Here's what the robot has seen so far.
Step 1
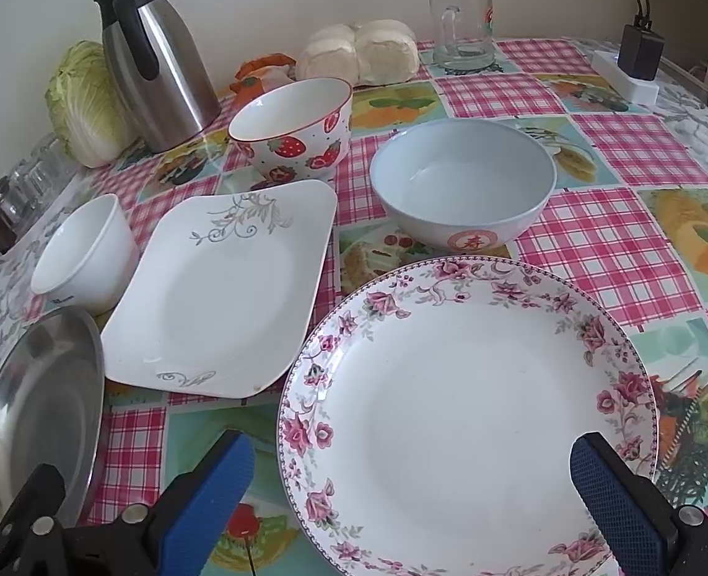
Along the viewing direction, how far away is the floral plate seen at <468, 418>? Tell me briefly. It's roughly 174 mm from the lens.
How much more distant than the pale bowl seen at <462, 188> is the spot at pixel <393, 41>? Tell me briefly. The spot at pixel <393, 41> sits 131 mm further back.
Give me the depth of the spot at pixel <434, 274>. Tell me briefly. About 208 mm.
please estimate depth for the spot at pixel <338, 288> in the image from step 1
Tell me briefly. The depth is 248 mm.
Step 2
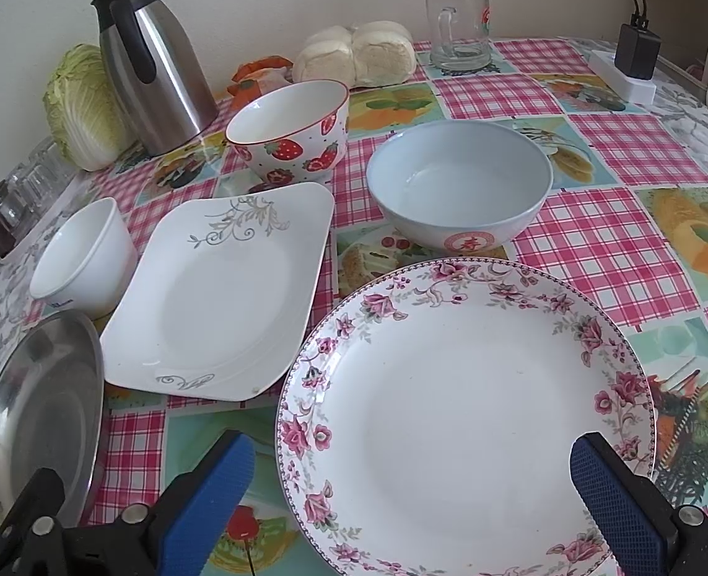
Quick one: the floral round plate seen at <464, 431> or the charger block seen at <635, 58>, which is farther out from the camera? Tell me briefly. The charger block sits farther back.
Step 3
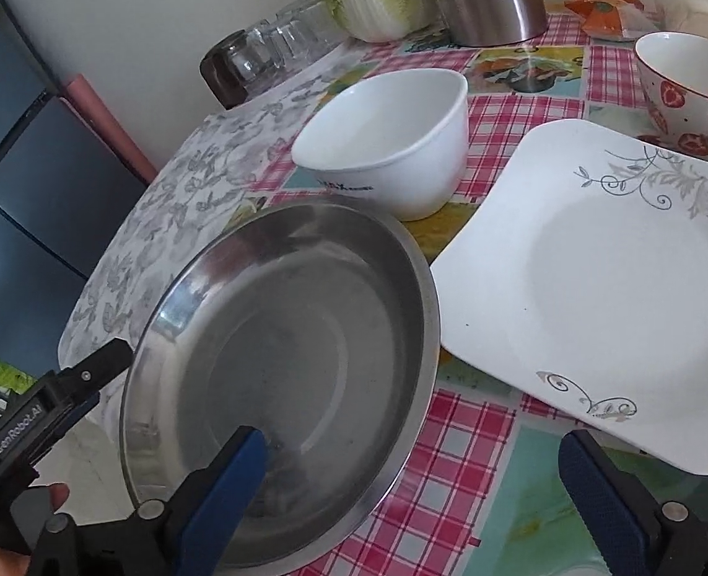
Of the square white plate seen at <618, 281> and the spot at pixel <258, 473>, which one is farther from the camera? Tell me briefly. The square white plate seen at <618, 281>, I'd say.
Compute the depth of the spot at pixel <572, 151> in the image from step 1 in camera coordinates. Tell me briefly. It's roughly 287 mm from the lens.
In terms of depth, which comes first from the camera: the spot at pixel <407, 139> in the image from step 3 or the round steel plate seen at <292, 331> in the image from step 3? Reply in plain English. Should be the round steel plate seen at <292, 331> in the image from step 3.
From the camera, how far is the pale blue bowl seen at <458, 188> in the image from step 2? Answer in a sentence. The camera is 245 mm from the pale blue bowl seen at <458, 188> in the image from step 2.
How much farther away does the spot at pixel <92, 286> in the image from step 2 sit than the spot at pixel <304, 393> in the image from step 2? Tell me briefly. 80 mm, approximately.
